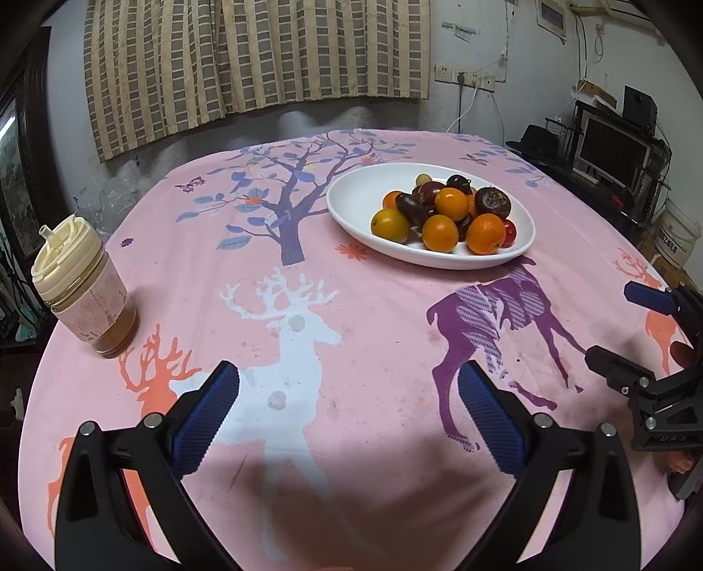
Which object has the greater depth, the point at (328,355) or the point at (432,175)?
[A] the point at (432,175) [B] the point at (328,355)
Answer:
A
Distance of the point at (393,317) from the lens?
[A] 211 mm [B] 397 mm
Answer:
A
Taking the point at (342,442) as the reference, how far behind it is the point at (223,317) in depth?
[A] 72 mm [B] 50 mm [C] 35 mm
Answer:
A
